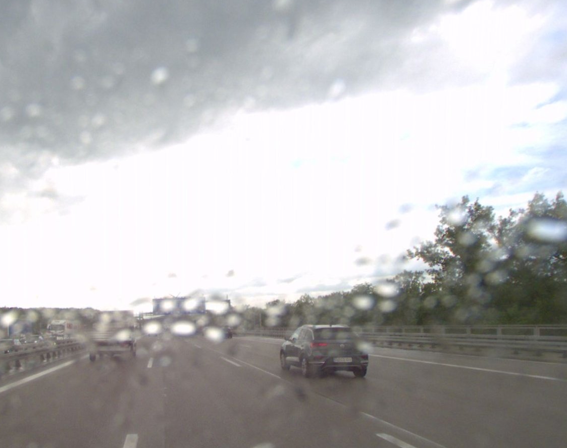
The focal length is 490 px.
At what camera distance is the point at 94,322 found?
803 inches

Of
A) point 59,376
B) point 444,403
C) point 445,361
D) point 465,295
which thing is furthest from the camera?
point 465,295

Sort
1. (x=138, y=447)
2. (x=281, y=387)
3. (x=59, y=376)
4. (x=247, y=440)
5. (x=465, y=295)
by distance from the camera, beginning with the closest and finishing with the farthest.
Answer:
(x=138, y=447) < (x=247, y=440) < (x=281, y=387) < (x=59, y=376) < (x=465, y=295)

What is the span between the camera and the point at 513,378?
569 inches

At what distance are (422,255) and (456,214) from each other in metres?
4.54

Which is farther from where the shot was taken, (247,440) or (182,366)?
(182,366)

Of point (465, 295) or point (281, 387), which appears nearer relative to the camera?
point (281, 387)

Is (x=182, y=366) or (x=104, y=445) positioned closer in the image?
(x=104, y=445)

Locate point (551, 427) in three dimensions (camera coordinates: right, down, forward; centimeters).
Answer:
(368, 291, 773)

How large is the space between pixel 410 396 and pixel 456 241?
1575 inches

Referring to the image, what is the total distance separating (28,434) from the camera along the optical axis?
5836 millimetres

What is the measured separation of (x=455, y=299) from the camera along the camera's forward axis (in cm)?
5539

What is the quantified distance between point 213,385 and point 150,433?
5718 mm

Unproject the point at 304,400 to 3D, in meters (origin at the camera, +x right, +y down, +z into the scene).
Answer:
(0.39, 3.41, 9.55)

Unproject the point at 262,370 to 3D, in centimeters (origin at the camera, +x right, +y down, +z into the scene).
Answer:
(-74, 477, 1608)

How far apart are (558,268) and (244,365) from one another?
37904mm

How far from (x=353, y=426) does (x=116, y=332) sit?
13.6m

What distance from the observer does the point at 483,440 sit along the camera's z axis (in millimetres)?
6721

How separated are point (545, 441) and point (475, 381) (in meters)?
7.06

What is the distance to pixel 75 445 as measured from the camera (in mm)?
5497

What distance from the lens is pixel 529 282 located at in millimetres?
47199

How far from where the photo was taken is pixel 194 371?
1557 centimetres

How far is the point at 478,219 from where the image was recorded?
47814mm
